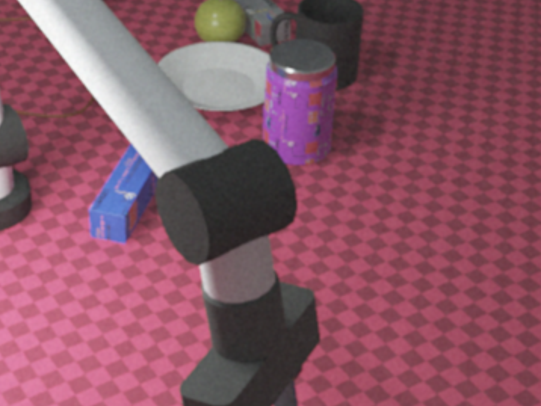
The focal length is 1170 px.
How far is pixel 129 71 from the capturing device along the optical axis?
2.866 feet

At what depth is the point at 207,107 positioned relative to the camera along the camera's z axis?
1518 millimetres

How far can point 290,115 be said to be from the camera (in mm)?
1400

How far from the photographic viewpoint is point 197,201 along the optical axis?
2.551 ft

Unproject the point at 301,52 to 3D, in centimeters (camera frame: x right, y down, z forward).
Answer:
(3.7, -18.2, 140.2)

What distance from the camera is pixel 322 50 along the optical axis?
4.615 ft

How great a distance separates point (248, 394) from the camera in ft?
2.80

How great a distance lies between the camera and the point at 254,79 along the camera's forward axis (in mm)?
1598

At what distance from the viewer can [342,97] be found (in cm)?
158.0

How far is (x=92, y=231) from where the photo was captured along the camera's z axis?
1.32 metres
